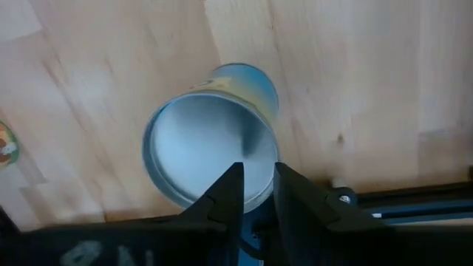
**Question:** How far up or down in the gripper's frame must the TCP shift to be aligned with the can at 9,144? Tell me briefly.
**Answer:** Move 4.5cm down.

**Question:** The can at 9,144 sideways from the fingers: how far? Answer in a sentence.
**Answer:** In the left-right direction, the can at 9,144 is displaced from the claw by 25.1cm left.

